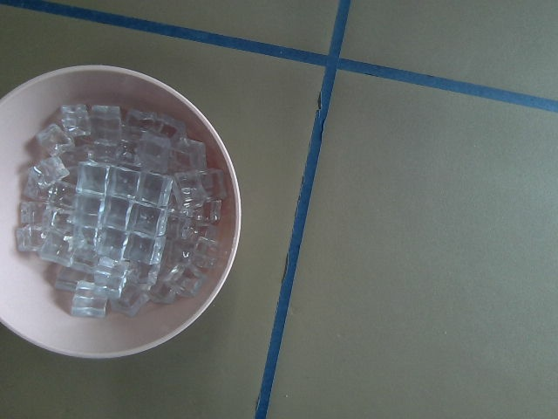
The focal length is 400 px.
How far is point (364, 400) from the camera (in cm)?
37.4
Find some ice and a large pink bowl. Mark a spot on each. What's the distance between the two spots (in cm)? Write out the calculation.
Ice: at (53, 140), depth ~ 32.1 cm
Large pink bowl: at (33, 309), depth ~ 30.7 cm
Difference across the image ~ 13.2 cm
Depth difference = 32.1 - 30.7 = 1.4 cm
Total distance = sqrt(difference across the image**2 + depth difference**2) = sqrt(13.2**2 + 1.4**2) = 13.3 cm
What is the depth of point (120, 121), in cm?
32.4
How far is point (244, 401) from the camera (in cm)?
37.5
